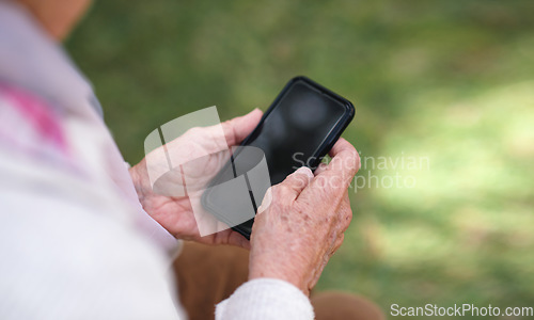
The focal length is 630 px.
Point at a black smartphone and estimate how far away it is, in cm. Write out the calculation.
Location: (281, 145)
Edge pixels: (215, 216), (332, 92)
Apparent span = sqrt((332 - 215)^2 + (216 - 92)^2) = 170 px
Actual span ≈ 13.6 cm
Depth = focal length * actual span / apparent span = 630 * 13.6 / 170 = 50.4 cm
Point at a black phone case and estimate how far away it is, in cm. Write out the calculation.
Location: (320, 148)
Edge pixels: (218, 217), (338, 95)
Apparent span = sqrt((338 - 218)^2 + (217 - 95)^2) = 171 px
Actual span ≈ 13.2 cm
Depth = focal length * actual span / apparent span = 630 * 13.2 / 171 = 48.6 cm
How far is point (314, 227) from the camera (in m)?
0.435
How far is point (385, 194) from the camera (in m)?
0.710
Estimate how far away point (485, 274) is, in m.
0.648
